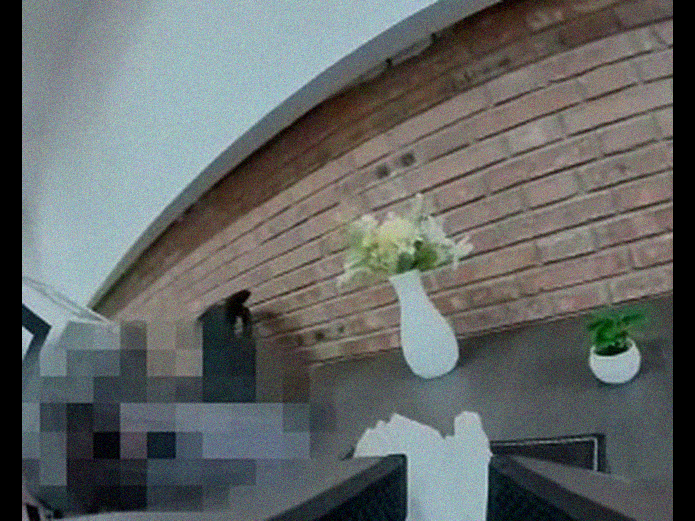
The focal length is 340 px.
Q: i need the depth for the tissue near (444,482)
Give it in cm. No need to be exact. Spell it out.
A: fifteen centimetres
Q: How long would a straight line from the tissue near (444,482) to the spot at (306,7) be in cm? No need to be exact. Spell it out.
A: ninety-two centimetres
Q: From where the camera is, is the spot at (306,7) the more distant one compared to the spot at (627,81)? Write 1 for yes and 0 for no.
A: 1
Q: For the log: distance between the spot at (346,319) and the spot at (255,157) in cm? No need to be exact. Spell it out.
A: fifty-seven centimetres
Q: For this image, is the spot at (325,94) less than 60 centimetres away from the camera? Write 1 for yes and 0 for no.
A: 0
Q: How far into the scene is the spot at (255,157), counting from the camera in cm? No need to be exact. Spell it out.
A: one hundred six centimetres
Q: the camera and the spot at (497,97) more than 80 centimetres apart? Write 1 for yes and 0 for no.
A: 0
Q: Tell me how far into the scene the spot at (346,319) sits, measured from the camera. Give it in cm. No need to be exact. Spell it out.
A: ninety-five centimetres
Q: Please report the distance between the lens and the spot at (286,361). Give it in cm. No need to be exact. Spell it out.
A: one hundred thirteen centimetres
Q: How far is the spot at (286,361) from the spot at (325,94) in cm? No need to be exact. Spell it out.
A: eighty-one centimetres
